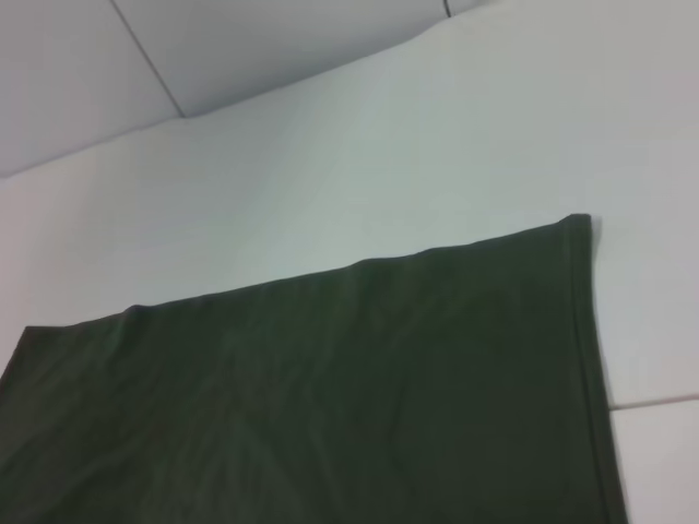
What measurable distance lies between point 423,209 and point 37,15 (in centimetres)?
62.3

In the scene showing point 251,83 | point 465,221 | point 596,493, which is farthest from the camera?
point 251,83

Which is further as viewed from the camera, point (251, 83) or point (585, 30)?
point (251, 83)

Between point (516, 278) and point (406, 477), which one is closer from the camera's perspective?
point (406, 477)

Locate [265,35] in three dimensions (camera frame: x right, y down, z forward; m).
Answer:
(-0.113, -0.290, 0.837)

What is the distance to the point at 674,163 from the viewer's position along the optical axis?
466mm

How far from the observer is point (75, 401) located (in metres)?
0.538

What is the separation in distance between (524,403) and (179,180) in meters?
0.557

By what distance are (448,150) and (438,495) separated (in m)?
0.341

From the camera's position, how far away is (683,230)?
16.38 inches

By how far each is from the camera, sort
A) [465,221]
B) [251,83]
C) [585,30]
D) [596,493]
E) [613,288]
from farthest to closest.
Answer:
[251,83] > [585,30] > [465,221] > [613,288] > [596,493]

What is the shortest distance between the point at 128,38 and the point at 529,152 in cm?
57.5

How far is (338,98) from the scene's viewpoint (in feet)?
2.581

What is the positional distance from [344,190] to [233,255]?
121mm

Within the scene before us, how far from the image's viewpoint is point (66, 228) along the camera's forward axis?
0.826 meters

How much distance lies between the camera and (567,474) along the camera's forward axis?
0.327 m

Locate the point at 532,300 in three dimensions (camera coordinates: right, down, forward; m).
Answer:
(0.111, 0.022, 0.419)

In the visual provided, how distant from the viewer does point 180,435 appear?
0.460m

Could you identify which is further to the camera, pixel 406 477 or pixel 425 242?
pixel 425 242

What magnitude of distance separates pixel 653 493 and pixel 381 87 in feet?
1.828

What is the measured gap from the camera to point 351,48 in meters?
0.836

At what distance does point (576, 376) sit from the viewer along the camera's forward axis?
367mm

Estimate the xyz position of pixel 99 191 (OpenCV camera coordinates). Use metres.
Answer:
(-0.335, -0.097, 0.873)
